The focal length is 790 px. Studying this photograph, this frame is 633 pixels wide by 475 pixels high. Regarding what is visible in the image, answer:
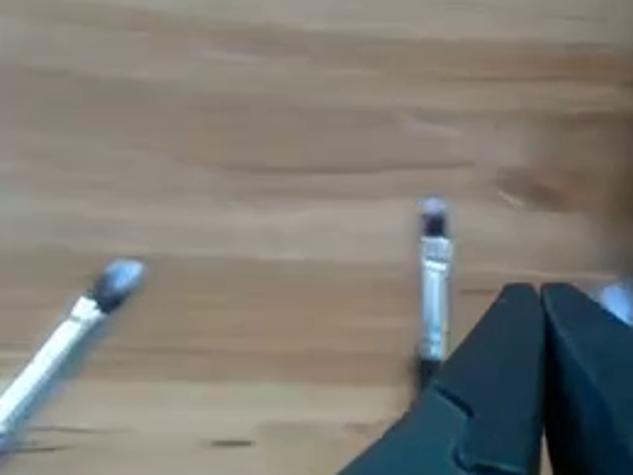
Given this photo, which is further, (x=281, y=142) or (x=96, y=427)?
(x=96, y=427)

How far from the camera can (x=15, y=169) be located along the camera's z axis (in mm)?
165

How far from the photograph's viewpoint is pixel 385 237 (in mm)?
180

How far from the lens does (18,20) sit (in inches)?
6.01

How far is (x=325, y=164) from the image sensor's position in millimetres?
171

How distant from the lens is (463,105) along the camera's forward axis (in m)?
0.17

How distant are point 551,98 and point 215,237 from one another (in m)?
0.08

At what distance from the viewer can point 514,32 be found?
0.16 m

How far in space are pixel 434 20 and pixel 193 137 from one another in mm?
54

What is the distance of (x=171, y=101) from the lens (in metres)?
0.16

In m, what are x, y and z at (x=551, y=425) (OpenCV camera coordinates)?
(0.027, 0.021, 0.087)

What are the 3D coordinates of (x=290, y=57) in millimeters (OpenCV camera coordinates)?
(-5, -36, 159)

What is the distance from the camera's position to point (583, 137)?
0.566ft

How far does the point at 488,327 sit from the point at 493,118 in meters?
0.09

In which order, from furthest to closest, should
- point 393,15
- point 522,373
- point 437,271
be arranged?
point 437,271 > point 393,15 > point 522,373

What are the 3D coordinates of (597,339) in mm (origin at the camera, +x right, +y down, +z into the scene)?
(30, 11, 82)

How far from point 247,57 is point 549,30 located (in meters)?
0.06

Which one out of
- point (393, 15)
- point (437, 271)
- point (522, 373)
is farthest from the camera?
point (437, 271)

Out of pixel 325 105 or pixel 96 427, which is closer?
pixel 325 105

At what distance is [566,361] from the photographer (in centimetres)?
8.2

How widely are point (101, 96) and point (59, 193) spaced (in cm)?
2.2

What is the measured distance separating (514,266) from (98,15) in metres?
0.10

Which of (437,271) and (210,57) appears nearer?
(210,57)
